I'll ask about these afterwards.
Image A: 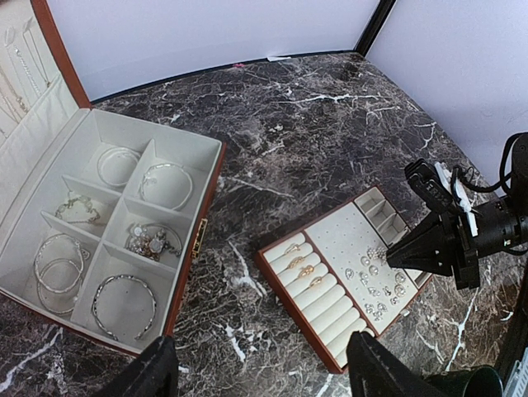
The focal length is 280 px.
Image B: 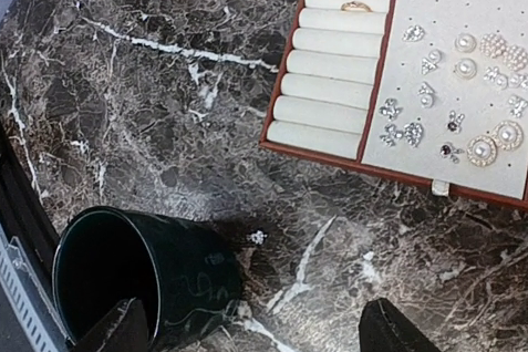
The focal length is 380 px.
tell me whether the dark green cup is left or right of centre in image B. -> Left
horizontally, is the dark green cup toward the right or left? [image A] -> Right
